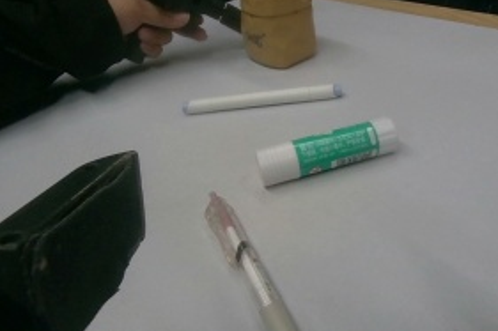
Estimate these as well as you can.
Operator: If I'm looking through this camera, how far away is the white stick at [261, 98] (meters)?
Robot: Looks like 0.346 m.
Operator: What's the overall length of the green-and-white glue stick at [326, 149] (meters)?
Robot: That's around 0.095 m.
Operator: I'd like to know the width of the green-and-white glue stick at [326, 149]. Measure in meters.
Robot: Probably around 0.022 m.
Operator: Say which is more distant from the camera: the green-and-white glue stick at [326, 149] or the cup.
Robot: The cup is farther.
